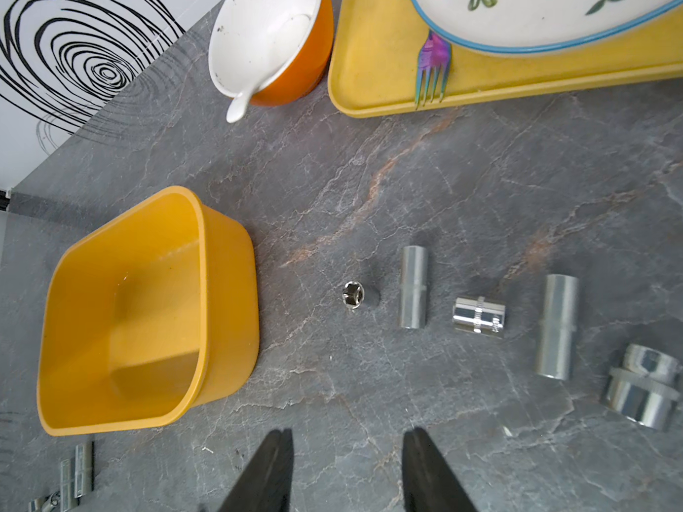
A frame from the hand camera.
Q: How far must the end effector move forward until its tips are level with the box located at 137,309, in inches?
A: 9.3 inches
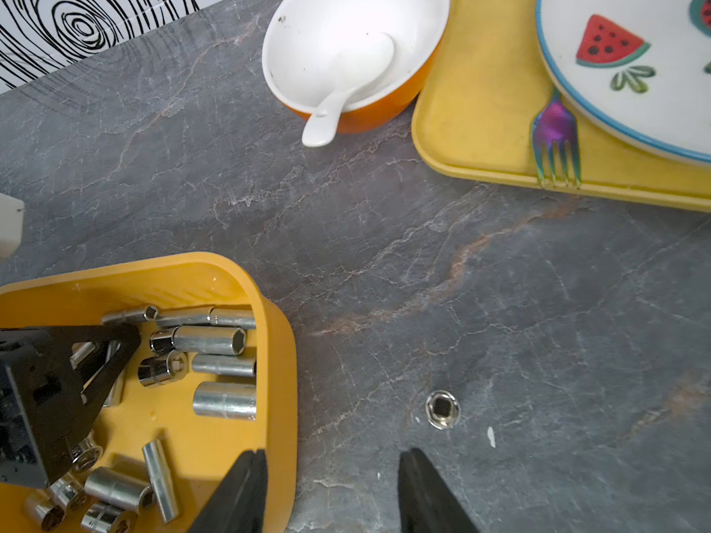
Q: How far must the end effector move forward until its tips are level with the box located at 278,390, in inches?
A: 2.5 inches
